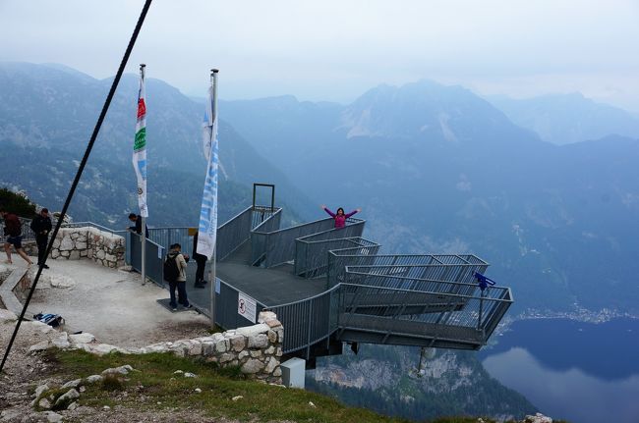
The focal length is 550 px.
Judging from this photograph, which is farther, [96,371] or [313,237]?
[313,237]

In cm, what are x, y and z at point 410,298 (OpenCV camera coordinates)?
(235, 226, 1428)

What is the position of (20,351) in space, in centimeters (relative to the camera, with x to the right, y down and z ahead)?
(-523, 245, 964)

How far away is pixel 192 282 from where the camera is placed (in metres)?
15.6

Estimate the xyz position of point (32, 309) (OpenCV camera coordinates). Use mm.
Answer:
(-6899, 2367, 13297)

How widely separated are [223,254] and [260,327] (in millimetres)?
7990

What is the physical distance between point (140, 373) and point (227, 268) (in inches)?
330

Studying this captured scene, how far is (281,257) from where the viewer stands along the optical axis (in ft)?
58.4

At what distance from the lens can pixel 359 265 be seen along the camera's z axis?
15516 millimetres

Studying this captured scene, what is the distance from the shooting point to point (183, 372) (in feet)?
29.2

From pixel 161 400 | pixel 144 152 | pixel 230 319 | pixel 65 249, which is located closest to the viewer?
pixel 161 400

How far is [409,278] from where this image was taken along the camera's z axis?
544 inches

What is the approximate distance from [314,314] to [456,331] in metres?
3.84

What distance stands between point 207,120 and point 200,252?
284 centimetres

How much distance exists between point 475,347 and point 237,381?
266 inches

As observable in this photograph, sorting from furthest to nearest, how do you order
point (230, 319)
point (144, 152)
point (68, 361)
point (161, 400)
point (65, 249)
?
point (65, 249) > point (144, 152) > point (230, 319) > point (68, 361) > point (161, 400)

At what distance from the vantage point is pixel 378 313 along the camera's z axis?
46.1ft

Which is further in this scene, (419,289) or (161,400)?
(419,289)

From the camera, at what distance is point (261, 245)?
17.4m

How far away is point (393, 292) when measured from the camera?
1391cm

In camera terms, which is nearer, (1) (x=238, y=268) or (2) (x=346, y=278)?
(2) (x=346, y=278)

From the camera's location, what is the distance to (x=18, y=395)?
778 cm

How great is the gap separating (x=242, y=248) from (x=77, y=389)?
1131cm
